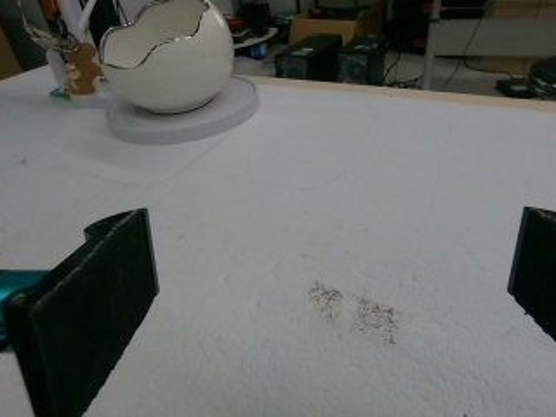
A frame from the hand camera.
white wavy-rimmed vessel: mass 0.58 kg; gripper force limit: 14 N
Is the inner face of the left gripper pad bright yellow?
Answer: No, it's black.
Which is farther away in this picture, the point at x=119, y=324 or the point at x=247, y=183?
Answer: That would be the point at x=247, y=183.
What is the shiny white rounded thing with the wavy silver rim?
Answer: Bowl
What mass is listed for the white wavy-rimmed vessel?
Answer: 0.58 kg
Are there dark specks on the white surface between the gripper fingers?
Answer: Yes, there are two patches of dark specks there.
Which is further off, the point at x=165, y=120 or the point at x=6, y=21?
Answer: The point at x=6, y=21 is the more distant one.
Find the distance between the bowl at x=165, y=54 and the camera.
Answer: It's roughly 335 mm from the lens.
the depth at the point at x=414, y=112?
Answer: Its depth is about 378 mm.
